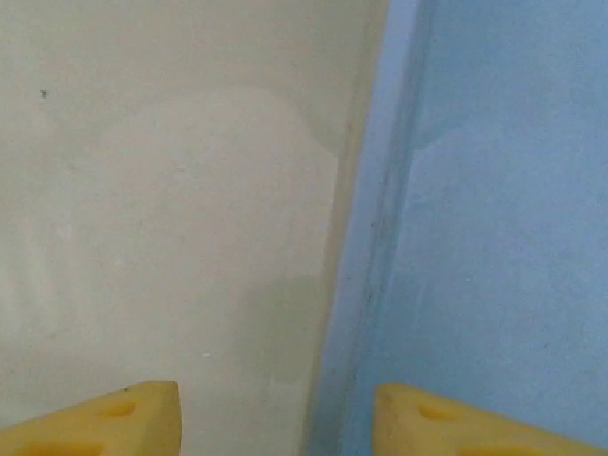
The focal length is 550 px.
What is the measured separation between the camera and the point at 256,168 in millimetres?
179

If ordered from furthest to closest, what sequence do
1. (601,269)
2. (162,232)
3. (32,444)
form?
1. (162,232)
2. (601,269)
3. (32,444)

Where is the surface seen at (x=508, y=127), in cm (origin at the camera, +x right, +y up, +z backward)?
(6.1, 3.0, -16.7)

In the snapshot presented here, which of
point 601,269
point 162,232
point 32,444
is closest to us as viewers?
point 32,444

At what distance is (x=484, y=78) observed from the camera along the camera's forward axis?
16.7 centimetres

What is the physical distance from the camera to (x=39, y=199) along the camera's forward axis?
19.0cm

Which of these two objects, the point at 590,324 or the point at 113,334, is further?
the point at 113,334

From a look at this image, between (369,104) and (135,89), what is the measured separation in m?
0.080

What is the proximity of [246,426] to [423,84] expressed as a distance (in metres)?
0.123

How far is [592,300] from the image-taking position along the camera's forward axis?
0.164 m

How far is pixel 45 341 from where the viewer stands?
19.0 cm

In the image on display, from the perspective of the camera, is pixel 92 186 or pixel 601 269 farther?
pixel 92 186

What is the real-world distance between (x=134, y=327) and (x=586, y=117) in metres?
0.157

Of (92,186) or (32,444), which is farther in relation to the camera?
(92,186)

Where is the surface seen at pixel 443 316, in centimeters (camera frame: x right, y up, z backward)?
(4.2, -2.7, -17.0)

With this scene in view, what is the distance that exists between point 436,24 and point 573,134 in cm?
5.2

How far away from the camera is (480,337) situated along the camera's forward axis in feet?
0.553

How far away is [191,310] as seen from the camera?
0.600 feet

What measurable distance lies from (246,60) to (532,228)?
103mm

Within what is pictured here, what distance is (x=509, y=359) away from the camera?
0.550 ft

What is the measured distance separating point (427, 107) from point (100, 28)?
0.378 feet

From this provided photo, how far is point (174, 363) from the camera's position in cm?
18.4

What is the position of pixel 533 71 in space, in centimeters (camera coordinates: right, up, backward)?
(6.8, 4.7, -16.5)
